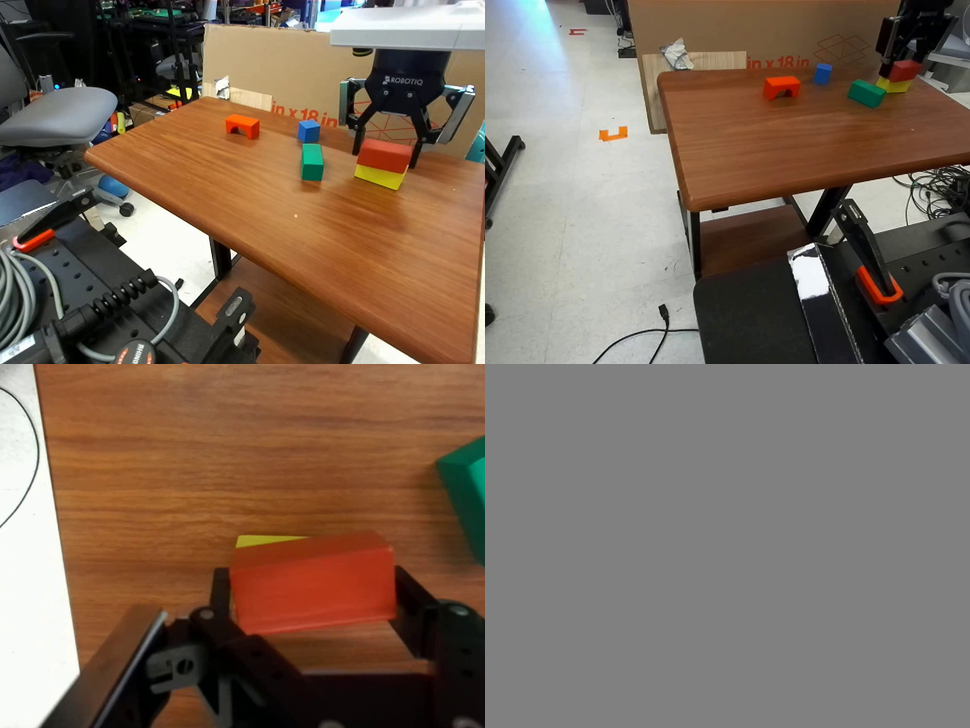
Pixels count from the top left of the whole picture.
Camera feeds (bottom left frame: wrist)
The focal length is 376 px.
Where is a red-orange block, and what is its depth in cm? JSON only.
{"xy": [313, 586], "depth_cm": 14.0}
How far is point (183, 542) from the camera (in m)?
0.197
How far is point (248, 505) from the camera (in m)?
0.190
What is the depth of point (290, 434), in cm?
18.0
